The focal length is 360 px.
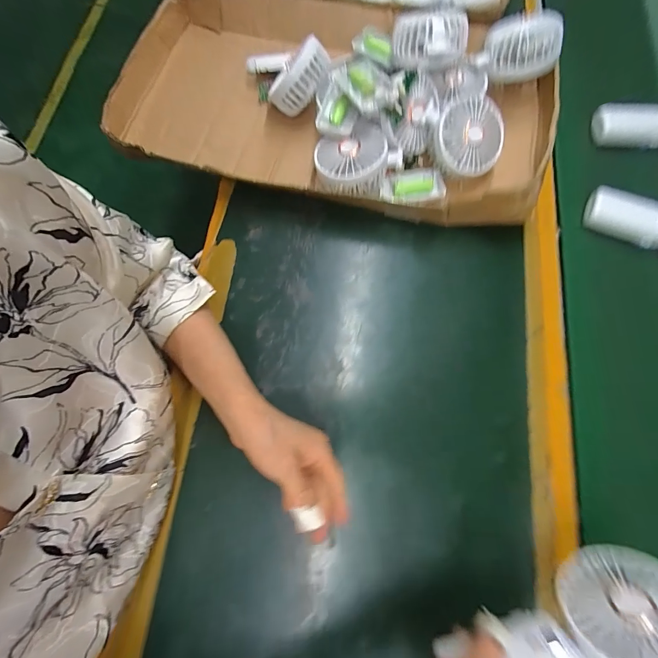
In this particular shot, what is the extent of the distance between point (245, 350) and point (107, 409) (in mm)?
161

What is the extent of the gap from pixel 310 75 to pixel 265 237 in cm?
21.0

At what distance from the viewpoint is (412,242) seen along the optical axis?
445 mm

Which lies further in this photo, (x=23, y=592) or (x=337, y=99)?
(x=337, y=99)

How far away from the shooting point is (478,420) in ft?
1.254

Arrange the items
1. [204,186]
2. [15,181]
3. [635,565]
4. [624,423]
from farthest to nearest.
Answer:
1. [204,186]
2. [624,423]
3. [635,565]
4. [15,181]

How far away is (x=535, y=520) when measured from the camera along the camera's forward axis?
341 millimetres

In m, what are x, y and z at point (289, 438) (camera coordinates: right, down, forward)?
(-0.033, 0.091, 0.297)

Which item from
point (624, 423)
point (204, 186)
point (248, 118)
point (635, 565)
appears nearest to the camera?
point (635, 565)

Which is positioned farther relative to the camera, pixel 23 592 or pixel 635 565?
pixel 635 565

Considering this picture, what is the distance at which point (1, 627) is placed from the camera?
0.627 ft

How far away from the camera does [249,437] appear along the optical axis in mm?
296

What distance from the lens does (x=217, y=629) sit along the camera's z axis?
1.079 ft

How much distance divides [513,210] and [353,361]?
0.803ft

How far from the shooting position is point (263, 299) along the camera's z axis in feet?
1.375

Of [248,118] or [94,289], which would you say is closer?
[94,289]

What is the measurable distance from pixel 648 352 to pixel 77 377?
0.706 meters

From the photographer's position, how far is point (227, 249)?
1.443 feet

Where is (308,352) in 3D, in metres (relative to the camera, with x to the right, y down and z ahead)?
(-0.024, 0.026, 0.402)

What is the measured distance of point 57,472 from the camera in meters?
0.223

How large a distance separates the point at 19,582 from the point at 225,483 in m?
0.184

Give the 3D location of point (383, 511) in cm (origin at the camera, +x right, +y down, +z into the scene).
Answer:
(5.3, 18.1, 36.2)

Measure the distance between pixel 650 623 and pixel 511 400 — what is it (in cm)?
18.2
